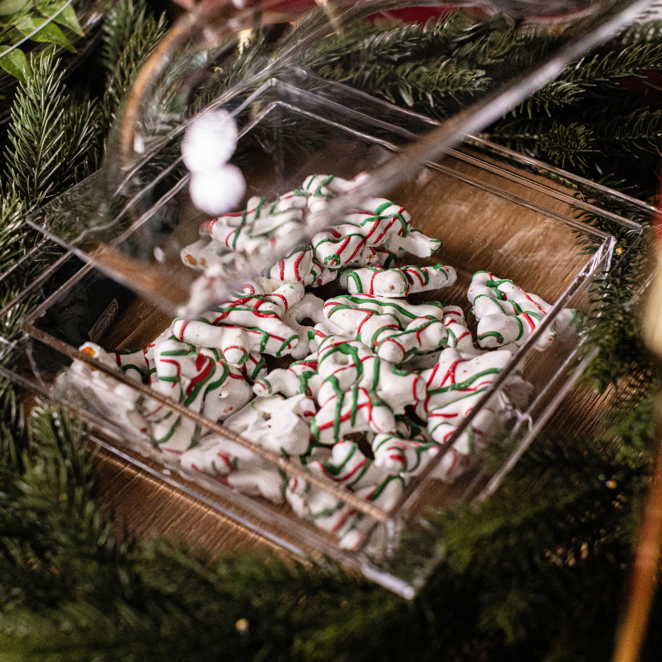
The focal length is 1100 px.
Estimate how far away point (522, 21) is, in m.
0.469
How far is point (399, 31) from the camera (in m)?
0.493
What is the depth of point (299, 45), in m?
0.506
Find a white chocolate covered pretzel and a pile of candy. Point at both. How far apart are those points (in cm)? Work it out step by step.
White chocolate covered pretzel: pixel (388, 323), depth ≈ 47.5 cm
Pile of candy: pixel (330, 362), depth ≈ 46.0 cm
Gap in the image plane ≈ 3.0 cm
Depth gap = 47.5 - 46.0 = 1.5 cm
Straight-line distance = sqrt(gap in the image plane^2 + depth gap^2) = sqrt(3.0^2 + 1.5^2) = 3.4 cm
